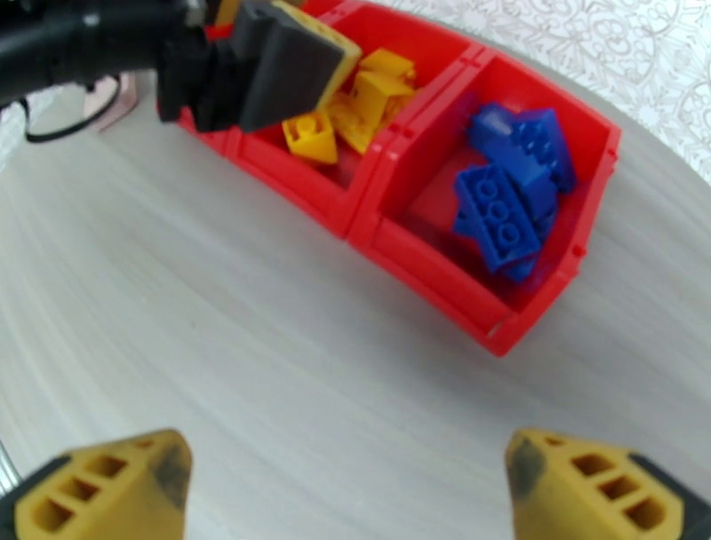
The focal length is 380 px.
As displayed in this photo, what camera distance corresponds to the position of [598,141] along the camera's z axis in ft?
0.68

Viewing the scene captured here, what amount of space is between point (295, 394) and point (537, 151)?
0.24 meters

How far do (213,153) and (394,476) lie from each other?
11.61 inches

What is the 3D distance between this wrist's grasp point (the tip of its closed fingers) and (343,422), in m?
0.14

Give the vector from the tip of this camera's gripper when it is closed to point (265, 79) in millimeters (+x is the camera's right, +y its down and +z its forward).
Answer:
(-37, -125, 39)

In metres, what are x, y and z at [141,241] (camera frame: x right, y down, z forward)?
(-0.180, -0.027, 0.279)

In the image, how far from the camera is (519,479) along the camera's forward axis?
0.266 feet

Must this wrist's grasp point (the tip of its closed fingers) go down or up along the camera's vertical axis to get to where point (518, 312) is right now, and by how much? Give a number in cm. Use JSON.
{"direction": "up", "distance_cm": 2.7}

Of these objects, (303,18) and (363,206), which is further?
(363,206)

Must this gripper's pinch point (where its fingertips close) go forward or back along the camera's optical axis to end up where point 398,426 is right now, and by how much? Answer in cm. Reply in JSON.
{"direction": "forward", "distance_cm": 12.9}

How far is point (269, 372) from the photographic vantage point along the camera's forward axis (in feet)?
0.77

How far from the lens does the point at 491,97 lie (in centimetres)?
25.3

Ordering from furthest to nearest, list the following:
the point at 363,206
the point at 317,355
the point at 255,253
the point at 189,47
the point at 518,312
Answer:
1. the point at 255,253
2. the point at 317,355
3. the point at 363,206
4. the point at 518,312
5. the point at 189,47

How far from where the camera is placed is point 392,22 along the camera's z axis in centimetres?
25.4

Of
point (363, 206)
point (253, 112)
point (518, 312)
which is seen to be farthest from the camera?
point (363, 206)

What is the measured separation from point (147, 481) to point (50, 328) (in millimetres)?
310

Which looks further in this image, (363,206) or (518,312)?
(363,206)

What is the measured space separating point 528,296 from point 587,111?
5.68 inches

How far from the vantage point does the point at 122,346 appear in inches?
9.78

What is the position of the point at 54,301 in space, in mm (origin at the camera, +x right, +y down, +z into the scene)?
(-290, 28, 267)

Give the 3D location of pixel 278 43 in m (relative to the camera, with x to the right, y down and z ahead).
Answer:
(-0.027, -0.085, 0.115)

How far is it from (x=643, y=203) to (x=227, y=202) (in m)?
0.38

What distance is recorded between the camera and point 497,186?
0.712ft

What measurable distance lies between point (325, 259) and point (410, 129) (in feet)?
0.36

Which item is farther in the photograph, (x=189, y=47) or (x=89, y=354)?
(x=89, y=354)

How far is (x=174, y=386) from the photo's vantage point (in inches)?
9.29

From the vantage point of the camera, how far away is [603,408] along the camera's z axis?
0.21 meters
